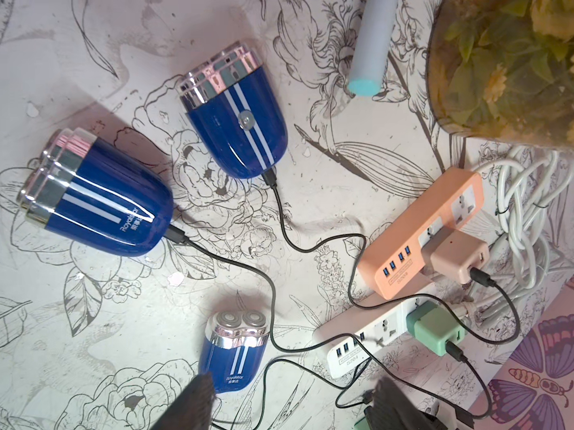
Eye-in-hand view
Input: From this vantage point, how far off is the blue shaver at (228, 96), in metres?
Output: Depth: 0.160 m.
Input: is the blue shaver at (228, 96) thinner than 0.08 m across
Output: Yes
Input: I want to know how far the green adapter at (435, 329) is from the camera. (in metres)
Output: 0.298 m from the camera.
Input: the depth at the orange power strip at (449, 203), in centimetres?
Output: Approximately 28.8 cm.
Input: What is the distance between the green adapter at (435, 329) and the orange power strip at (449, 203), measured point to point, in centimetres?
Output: Roughly 12.9 cm in a straight line.
